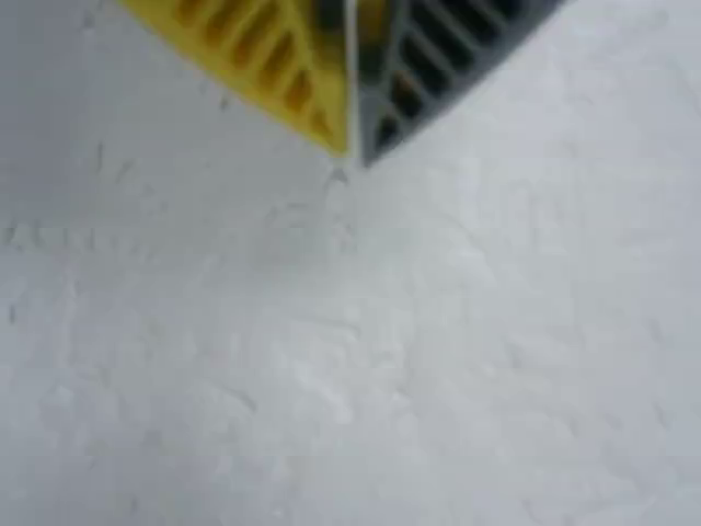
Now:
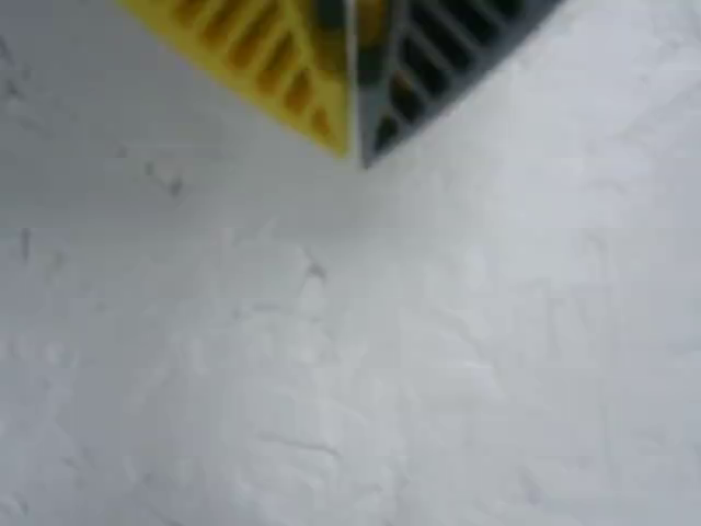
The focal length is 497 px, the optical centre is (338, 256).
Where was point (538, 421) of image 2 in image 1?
[520, 462]
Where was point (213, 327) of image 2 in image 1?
[234, 376]
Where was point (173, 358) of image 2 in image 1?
[199, 404]
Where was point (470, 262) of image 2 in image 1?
[458, 320]
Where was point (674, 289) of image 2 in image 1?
[636, 345]
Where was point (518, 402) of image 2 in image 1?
[502, 445]
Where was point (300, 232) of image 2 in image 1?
[311, 293]
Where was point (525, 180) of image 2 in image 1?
[503, 250]
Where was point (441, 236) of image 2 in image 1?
[433, 297]
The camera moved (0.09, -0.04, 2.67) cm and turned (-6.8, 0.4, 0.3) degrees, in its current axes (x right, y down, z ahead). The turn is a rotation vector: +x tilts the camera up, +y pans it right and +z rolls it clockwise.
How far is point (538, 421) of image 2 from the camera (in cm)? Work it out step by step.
Match in image 1: (520, 462)
Lens distortion: small
With the camera's turn undone = (520, 462) rotated by (6.8, -0.4, -0.3) degrees = (510, 395)
Disparity in x = 510 - 538 = -28 px
Pixels from centre = 510 - 338 = 172 px
Depth = (focal length × move right - pixels from centre × move ahead) / disparity = (497 × 0.09 - 172 × 2.67) / (-28) = (44.73 - 459.24) / (-28) = -414.51 / (-28) = 14.8 cm
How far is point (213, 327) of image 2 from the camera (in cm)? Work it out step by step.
Match in image 1: (234, 376)
Lens distortion: small
With the camera's turn undone = (234, 376) rotated by (6.8, -0.4, -0.3) degrees = (233, 316)
Disparity in x = 233 - 213 = 20 px
Pixels from centre = 233 - 338 = -105 px
Depth = (focal length × move right - pixels from centre × move ahead) / disparity = (497 × 0.09 - (-105) × 2.67) / 20 = (44.73 - (-280.35)) / 20 = 325.08 / 20 = 16.3 cm
